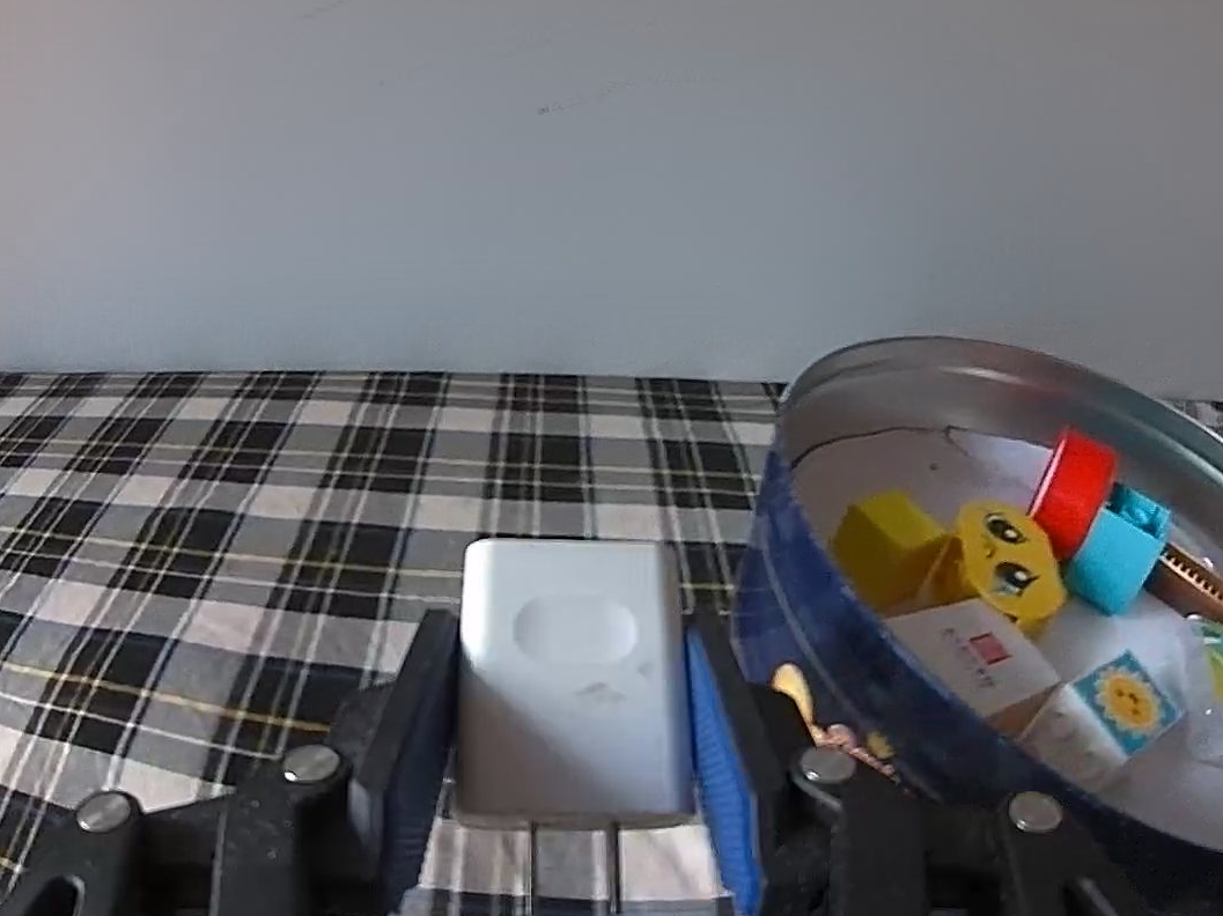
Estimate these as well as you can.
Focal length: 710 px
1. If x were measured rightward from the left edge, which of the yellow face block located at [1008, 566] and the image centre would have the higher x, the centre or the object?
the object
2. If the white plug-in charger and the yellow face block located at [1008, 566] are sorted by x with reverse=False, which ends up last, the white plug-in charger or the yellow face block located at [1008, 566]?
the yellow face block
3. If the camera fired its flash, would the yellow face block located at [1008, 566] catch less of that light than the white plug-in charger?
yes
